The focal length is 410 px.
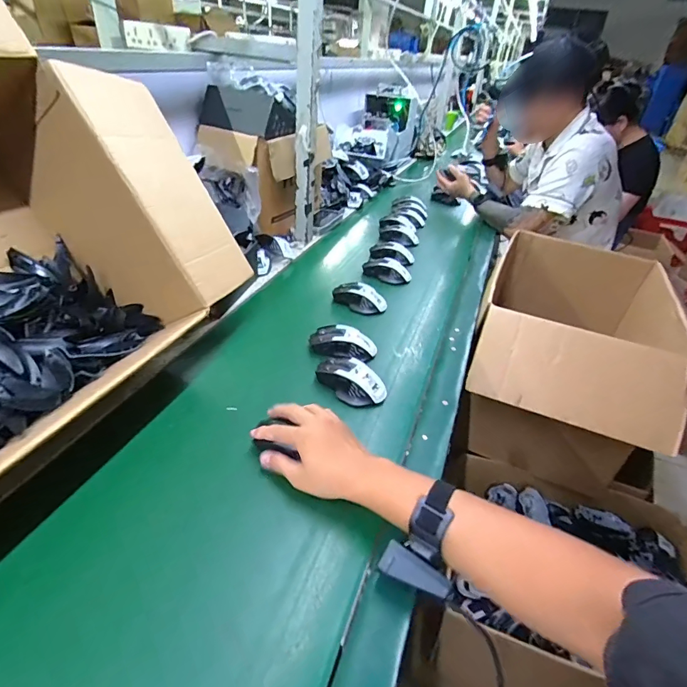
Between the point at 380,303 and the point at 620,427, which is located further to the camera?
the point at 380,303

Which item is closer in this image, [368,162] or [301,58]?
[301,58]

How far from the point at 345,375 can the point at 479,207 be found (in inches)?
39.99

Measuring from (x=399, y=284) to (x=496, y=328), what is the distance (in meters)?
0.269

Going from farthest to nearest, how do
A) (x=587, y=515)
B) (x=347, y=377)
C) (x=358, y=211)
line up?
(x=358, y=211) > (x=587, y=515) > (x=347, y=377)

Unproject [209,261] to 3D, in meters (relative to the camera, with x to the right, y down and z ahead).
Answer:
(-0.205, -0.125, 0.628)

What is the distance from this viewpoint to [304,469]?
47.5cm

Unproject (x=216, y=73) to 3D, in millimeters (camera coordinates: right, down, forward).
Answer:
(-294, -624, 954)

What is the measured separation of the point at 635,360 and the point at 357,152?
4.339 ft

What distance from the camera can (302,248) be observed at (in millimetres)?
1091

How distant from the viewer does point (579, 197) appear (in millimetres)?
1174

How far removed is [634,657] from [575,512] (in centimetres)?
83.4

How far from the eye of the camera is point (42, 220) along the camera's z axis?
0.620m

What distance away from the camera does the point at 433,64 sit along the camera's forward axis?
2.412 m

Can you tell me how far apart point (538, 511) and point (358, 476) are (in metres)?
0.706

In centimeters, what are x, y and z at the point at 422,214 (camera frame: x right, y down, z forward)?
(26.1, -42.6, 135.8)

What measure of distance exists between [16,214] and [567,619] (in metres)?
0.818

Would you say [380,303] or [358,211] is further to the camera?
[358,211]

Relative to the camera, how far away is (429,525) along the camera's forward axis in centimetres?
39.8

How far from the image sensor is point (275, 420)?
53.9cm

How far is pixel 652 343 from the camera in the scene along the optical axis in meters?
0.981

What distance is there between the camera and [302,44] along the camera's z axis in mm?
862

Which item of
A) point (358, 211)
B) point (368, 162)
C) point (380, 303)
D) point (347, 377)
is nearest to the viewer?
point (347, 377)
